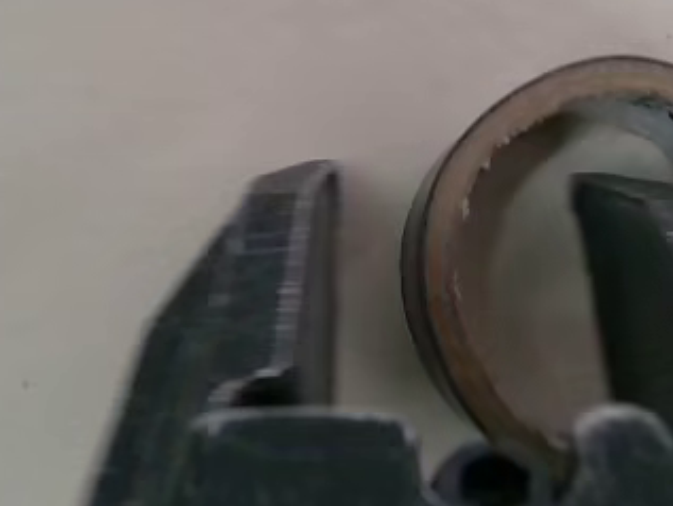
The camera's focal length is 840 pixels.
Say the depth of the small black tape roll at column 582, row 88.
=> 10.1 cm
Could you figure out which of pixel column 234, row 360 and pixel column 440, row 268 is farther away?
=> Pixel column 440, row 268
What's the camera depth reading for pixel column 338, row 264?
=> 10.6 cm
